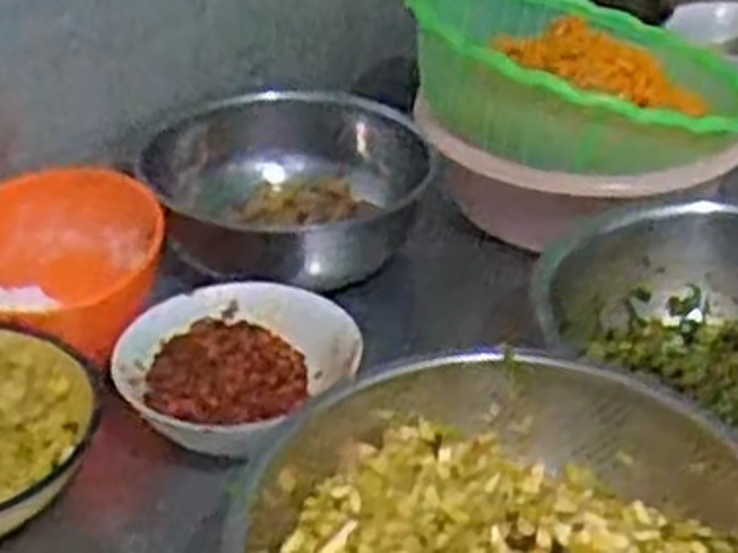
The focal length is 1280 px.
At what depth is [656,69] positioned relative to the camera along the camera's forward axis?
39.95 inches

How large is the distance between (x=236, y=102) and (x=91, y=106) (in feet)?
0.377

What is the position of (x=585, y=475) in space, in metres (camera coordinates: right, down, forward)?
(0.117, 0.108, 0.685)

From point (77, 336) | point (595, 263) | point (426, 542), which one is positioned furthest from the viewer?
point (595, 263)

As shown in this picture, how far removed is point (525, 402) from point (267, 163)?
416 mm

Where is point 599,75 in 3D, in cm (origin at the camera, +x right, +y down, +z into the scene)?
(17.9, -15.6, 97.5)

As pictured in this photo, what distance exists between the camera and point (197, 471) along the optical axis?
0.829 m

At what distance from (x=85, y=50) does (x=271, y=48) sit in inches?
6.05

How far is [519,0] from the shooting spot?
108.5cm

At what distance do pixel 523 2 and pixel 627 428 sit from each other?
20.29 inches

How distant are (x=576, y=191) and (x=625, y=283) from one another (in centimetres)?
8.0

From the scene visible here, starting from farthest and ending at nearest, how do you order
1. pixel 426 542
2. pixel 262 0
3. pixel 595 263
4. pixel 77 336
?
pixel 262 0
pixel 595 263
pixel 77 336
pixel 426 542

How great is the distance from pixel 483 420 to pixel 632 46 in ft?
1.469

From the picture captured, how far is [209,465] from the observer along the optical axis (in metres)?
0.797

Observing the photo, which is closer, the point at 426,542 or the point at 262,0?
the point at 426,542

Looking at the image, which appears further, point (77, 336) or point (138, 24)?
point (138, 24)

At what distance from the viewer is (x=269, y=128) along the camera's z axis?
3.385 feet

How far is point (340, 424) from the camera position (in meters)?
0.677

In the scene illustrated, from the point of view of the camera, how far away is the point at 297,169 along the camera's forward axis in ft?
3.424

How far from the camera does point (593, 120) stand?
87.9 centimetres

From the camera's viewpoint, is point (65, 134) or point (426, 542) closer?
point (426, 542)

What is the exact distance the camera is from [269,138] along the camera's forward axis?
1.034 m

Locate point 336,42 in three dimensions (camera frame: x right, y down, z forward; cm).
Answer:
(-2.7, -19.8, 108.0)
